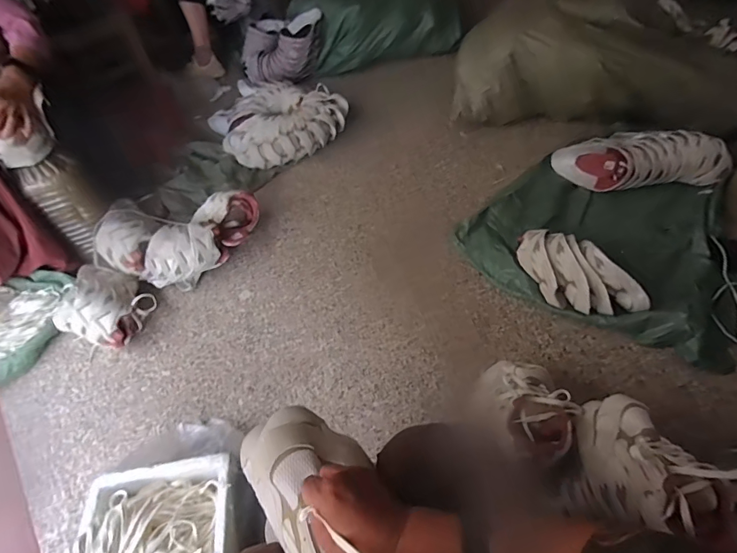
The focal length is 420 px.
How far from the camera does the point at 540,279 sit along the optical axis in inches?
41.70

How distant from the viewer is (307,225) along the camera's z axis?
1.34 m

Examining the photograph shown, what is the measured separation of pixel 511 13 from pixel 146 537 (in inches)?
64.73

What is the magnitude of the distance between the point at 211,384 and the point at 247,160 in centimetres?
83.5

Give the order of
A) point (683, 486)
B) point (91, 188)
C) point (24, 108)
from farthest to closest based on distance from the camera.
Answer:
point (91, 188) > point (24, 108) > point (683, 486)

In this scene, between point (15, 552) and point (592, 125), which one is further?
point (592, 125)

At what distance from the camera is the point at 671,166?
1227 mm

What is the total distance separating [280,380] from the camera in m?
1.03

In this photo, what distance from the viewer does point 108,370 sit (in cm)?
108.0

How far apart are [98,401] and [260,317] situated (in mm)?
439

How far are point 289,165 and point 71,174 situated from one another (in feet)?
2.17

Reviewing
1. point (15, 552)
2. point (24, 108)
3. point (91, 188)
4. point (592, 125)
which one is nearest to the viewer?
point (15, 552)

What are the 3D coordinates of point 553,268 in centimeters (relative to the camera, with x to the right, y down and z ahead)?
(45.6, -1.9, 103.3)

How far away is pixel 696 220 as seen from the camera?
1141 millimetres

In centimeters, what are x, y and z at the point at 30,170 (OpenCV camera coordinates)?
(-90.0, -28.4, 111.3)

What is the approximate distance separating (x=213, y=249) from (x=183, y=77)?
1177 mm

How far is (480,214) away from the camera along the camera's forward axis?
1266mm

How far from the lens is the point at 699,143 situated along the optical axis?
1209mm

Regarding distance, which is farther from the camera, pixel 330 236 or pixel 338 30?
pixel 338 30

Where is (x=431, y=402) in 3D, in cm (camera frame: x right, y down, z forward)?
(14.7, 29.2, 96.9)

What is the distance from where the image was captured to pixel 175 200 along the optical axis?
1440 millimetres

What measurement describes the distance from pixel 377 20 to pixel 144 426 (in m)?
1.78

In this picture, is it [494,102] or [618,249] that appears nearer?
[618,249]
